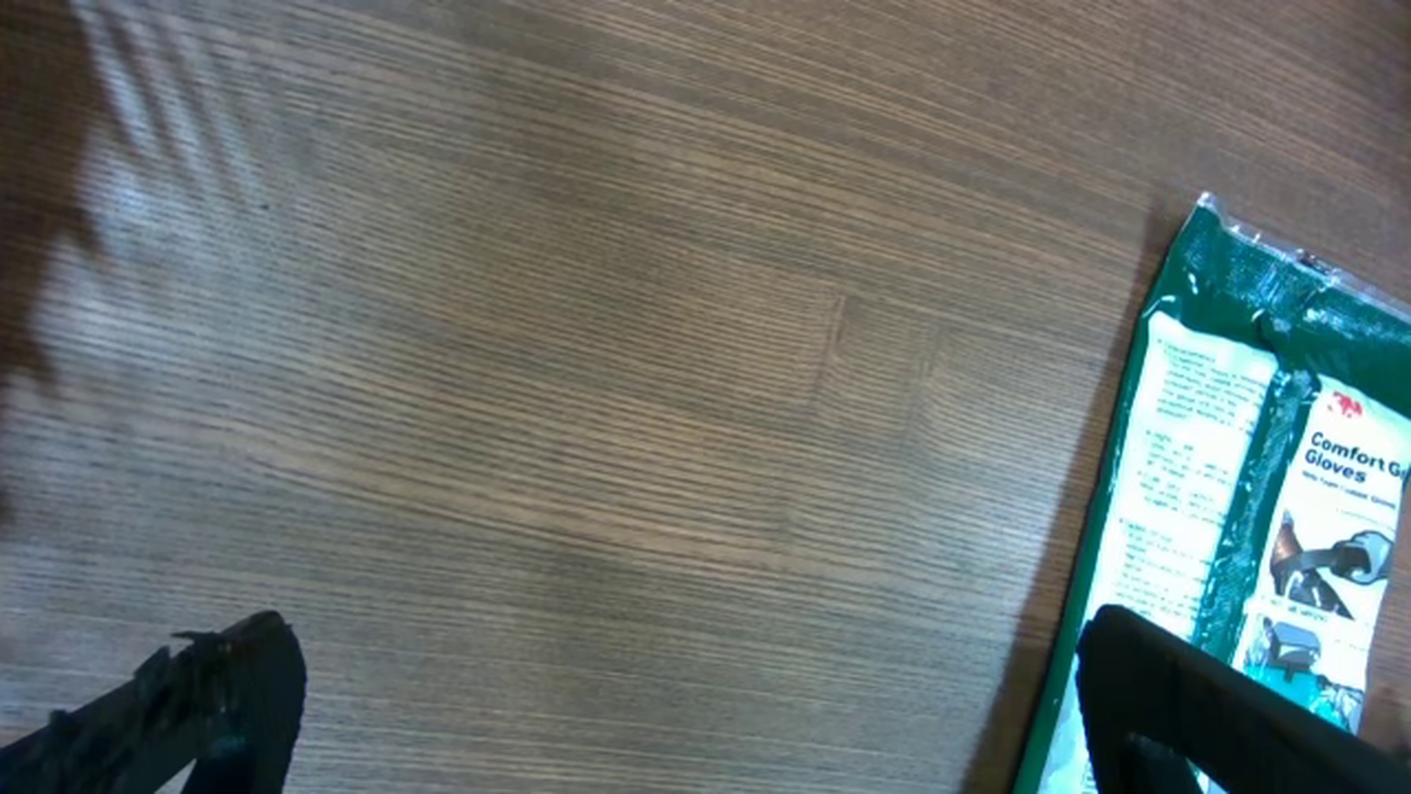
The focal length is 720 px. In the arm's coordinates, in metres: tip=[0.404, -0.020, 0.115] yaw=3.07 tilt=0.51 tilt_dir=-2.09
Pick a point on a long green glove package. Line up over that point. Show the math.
Long green glove package: pixel (1257, 462)
Going straight down, the gripper lands at: (604, 506)
Error right in the image ≈ 0.240 m
Error up in the image ≈ 0.012 m
Image right, in the arm's axes = (cos(yaw), sin(yaw)) = (cos(3.07), sin(3.07)) = (-0.997, 0.072)
Image up, in the arm's axes = (-sin(yaw), cos(yaw)) = (-0.072, -0.997)
Move = error right × image right + error up × image up = 0.240 × (-0.997, 0.072) + 0.012 × (-0.072, -0.997) = (-0.240, 0.005) m
Target = tip + move = (0.404, -0.020) + (-0.240, 0.005) = (0.164, -0.015) m
Length of the move = √((-0.240)² + 0.005²) = 0.240 m
Lined up already (within 0.02 m)? 0.240 ≥ 0.02, so no
